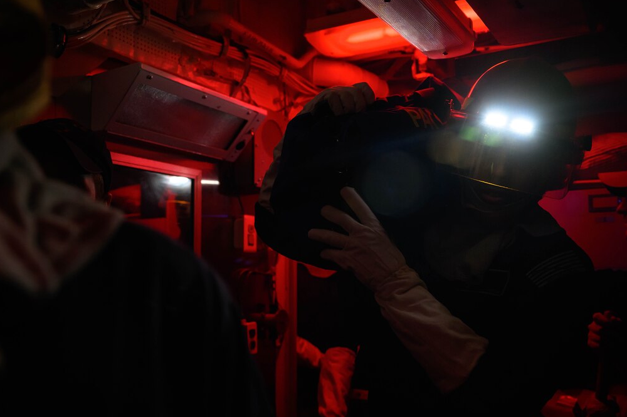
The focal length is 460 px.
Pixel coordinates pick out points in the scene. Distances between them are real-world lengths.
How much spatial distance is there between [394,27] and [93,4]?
4.82ft

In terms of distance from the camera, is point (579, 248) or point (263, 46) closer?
point (579, 248)

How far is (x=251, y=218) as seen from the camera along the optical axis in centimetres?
319

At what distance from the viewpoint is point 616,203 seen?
343cm

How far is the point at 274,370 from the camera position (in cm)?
346

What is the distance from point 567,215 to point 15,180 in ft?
12.9

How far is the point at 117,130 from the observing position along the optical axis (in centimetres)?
228

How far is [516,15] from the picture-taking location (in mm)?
2440

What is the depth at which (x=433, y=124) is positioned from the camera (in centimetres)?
149

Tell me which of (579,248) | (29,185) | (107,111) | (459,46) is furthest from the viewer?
(459,46)

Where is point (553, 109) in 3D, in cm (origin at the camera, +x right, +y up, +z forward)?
(87, 36, 170)

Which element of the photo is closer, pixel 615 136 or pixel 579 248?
pixel 579 248

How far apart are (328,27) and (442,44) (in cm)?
89

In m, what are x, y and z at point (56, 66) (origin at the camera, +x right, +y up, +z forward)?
(-1.15, 0.64, 2.05)

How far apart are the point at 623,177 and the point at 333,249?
72.8 inches

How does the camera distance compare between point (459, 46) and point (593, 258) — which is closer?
point (459, 46)

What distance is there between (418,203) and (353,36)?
6.80 ft

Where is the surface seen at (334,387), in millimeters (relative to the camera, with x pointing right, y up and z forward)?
(161, -1382, 3567)

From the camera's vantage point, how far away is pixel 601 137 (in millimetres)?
3347

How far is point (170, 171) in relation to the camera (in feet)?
8.78

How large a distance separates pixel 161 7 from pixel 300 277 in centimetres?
275

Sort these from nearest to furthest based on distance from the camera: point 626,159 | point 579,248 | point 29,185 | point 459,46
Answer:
1. point 29,185
2. point 579,248
3. point 459,46
4. point 626,159

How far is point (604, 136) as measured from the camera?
3342mm
